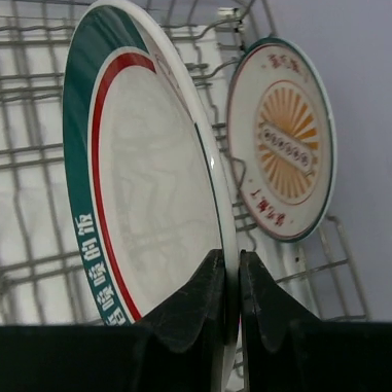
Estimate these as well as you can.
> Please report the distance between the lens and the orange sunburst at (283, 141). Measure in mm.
391 millimeters.
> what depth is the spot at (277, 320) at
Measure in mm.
79 millimeters.
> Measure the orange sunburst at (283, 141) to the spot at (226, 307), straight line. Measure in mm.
295 millimeters.
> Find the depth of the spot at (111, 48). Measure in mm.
203 millimeters.
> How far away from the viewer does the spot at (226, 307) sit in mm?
119 millimeters.
